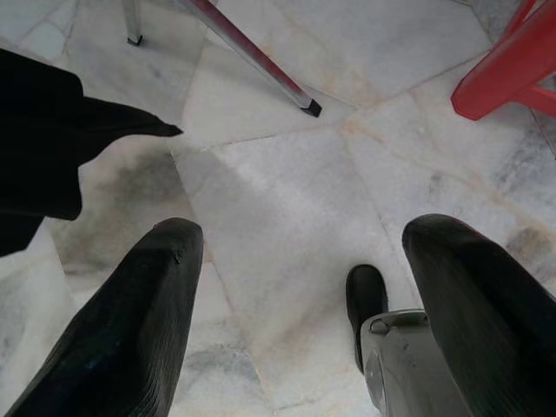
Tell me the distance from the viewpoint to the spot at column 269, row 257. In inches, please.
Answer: 25.8 inches
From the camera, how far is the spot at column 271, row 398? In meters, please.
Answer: 0.637 meters
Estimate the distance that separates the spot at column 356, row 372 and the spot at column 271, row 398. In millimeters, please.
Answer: 160 millimeters
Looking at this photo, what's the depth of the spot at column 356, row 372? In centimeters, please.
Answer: 62.1 centimeters
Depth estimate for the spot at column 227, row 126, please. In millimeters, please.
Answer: 684 millimeters
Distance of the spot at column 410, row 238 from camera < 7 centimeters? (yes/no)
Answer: No
